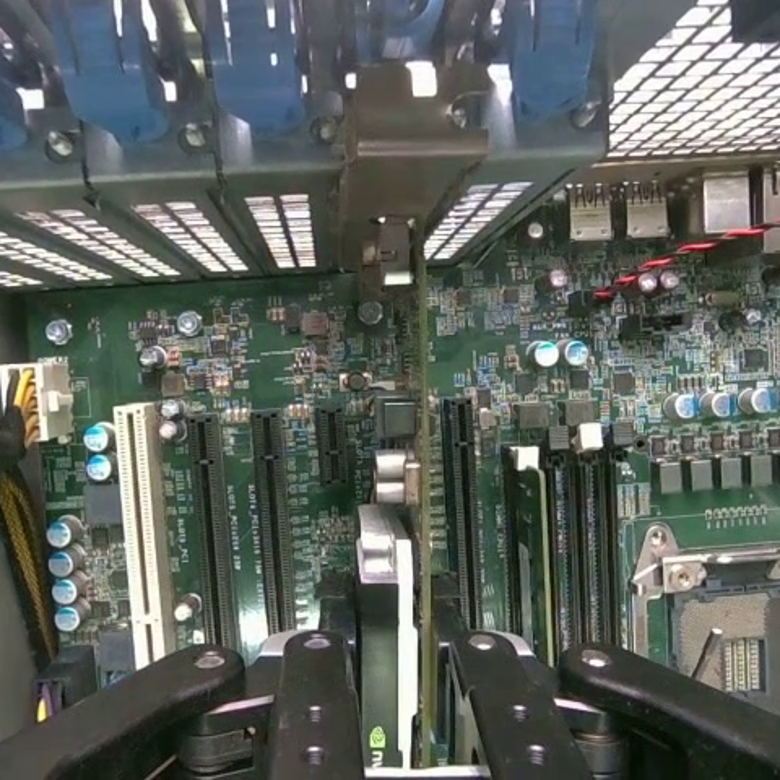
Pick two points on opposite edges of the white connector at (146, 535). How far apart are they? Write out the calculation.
Real size ≈ 1.3 cm
Endpoints: (126, 537), (166, 534)
Size in the image = √((166 − 126)² + (537 − 534)²) = 40 px
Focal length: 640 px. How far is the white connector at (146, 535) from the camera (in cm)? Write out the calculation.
Depth = focal length × real size / size in the image = 640 × 1.3 / 40 = 20.8 cm
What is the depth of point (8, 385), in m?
0.18
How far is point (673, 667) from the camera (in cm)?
21.8
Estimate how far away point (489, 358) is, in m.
0.21
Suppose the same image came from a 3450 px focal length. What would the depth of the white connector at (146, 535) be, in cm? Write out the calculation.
Depth = focal length × real size / size in the image = 3450 × 1.3 / 40 = 112.1 cm
